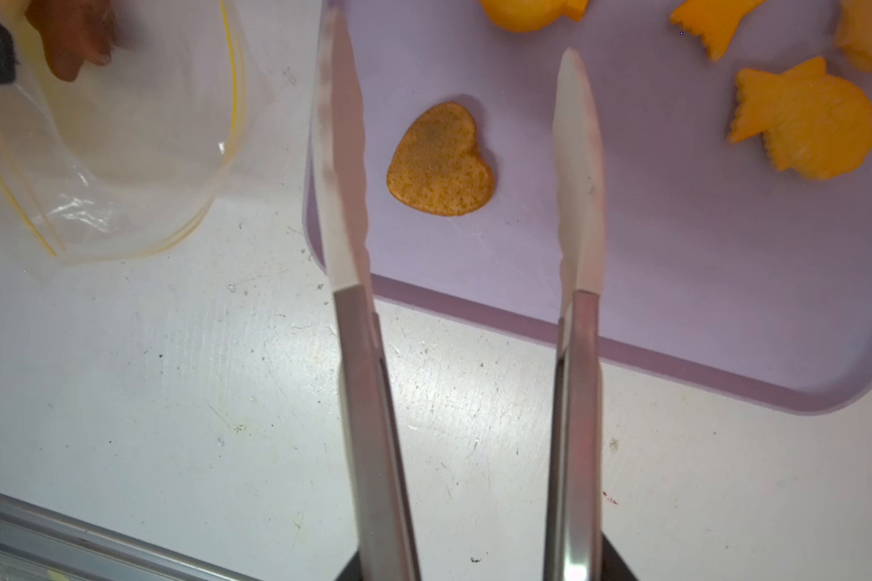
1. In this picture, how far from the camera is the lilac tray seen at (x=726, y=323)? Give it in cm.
20.9 cm
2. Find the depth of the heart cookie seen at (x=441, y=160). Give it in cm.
19.3 cm
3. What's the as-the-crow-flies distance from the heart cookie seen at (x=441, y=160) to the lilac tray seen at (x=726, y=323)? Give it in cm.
17.5 cm
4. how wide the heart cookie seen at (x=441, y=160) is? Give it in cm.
5.1 cm
